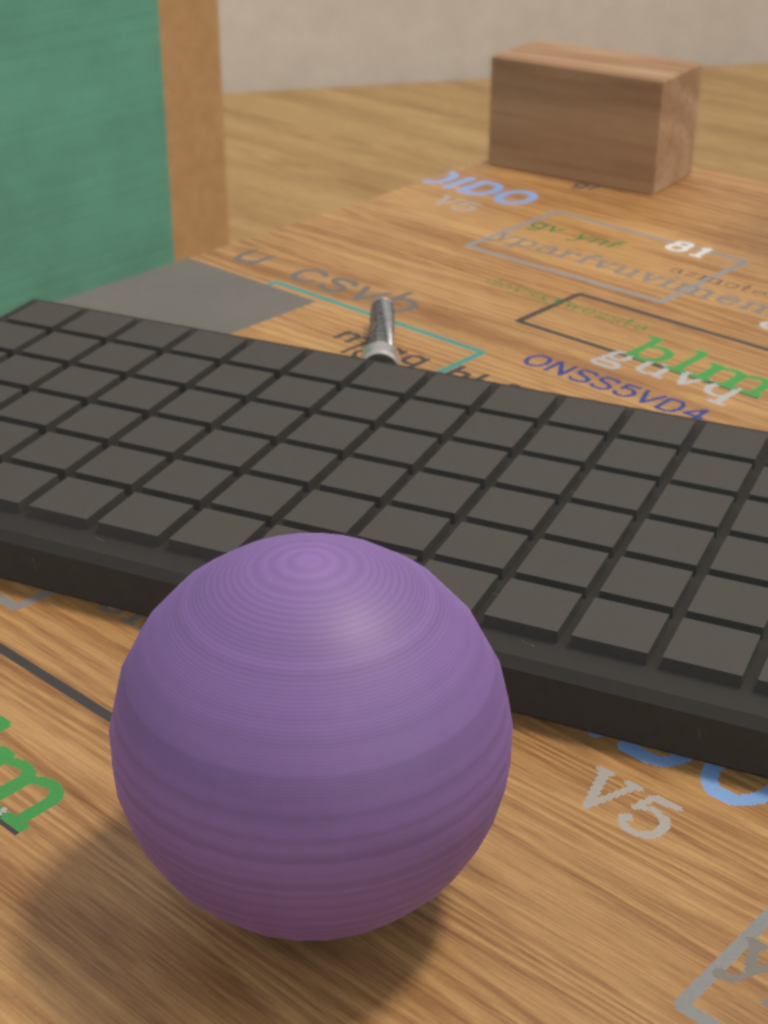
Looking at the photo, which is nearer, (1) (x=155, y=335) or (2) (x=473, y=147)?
(1) (x=155, y=335)

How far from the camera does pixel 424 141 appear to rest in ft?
10.63

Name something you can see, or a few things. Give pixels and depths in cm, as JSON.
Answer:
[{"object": "block", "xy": [594, 115], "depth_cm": 63.6}]

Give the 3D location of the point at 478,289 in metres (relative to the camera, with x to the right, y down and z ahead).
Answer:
(0.033, -0.077, 0.542)

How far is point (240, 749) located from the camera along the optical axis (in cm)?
23.1

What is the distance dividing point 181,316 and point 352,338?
0.196 feet

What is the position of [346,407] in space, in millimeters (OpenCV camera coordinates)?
(-10, -28, 416)

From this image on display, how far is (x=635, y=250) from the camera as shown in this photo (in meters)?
0.58

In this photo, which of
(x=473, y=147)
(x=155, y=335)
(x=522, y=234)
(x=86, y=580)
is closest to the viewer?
(x=86, y=580)

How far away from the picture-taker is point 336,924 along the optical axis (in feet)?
0.80

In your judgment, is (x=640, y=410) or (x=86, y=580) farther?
(x=640, y=410)

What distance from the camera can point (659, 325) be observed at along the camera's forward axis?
0.51 meters

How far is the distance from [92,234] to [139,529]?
0.58 m

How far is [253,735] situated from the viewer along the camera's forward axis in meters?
0.23

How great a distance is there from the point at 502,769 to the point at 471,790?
0.01 m

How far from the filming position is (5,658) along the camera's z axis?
342mm

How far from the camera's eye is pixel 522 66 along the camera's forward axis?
2.118 ft

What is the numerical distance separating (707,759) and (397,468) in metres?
0.11
